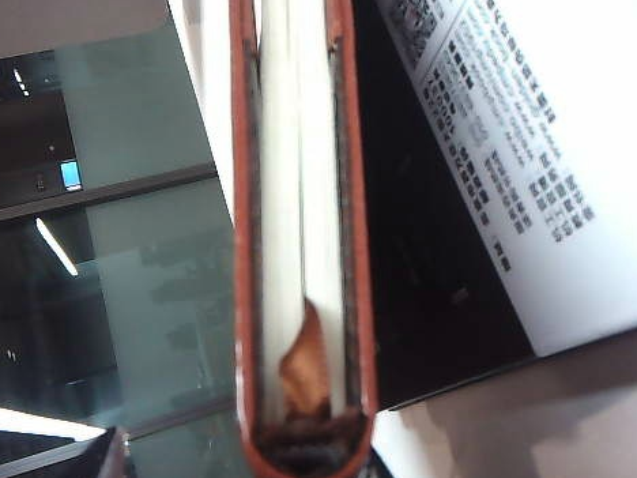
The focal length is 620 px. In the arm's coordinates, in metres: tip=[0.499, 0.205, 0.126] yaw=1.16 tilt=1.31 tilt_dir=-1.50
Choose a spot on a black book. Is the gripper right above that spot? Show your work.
Black book: at (447, 275)
Going straight down, the gripper lands at: (591, 329)
Gap right in the picture ~ -0.030 m
Gap up in the picture ~ -0.041 m, ignoring height (the point only appears above the landing spot because of the viewpoint)
Picture right, in the arm's axes = (cos(yaw), sin(yaw)) = (cos(1.16), sin(1.16)) = (0.399, 0.917)
Picture up, in the arm's axes = (-sin(yaw), cos(yaw)) = (-0.917, 0.399)
Move = gap right * picture right + gap up * picture up = -0.030 * (0.399, 0.917) + (-0.041) * (-0.917, 0.399) = (0.026, -0.044) m
Goal = tip + move = (0.499, 0.205) + (0.026, -0.044) = (0.525, 0.161) m
Distance to move = sqrt(0.026**2 + (-0.044)**2) = 0.051 m
Lined up (within 0.02 m)? 0.051 >= 0.02, so no
